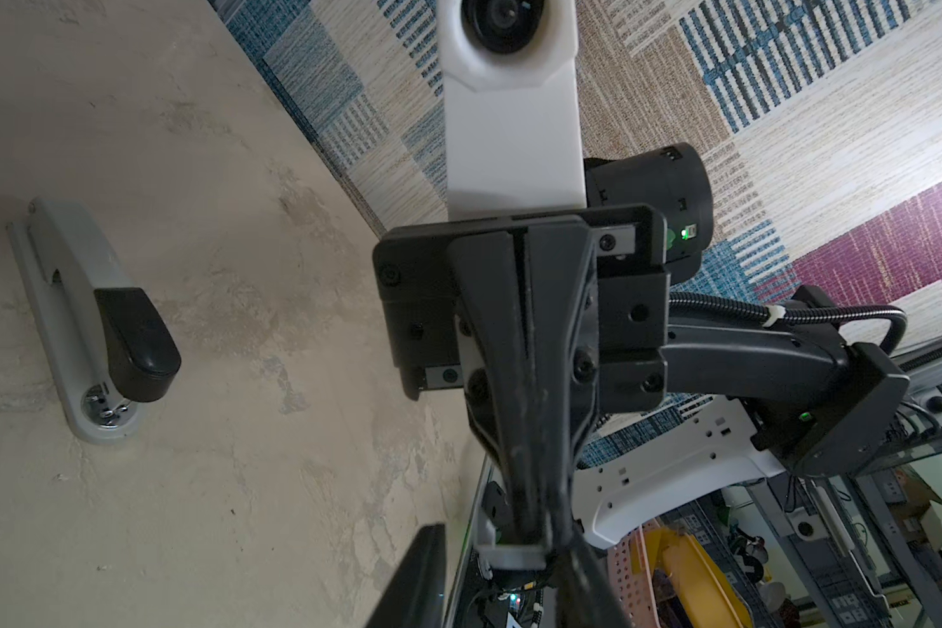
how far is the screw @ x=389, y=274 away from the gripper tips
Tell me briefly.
8.5 cm.
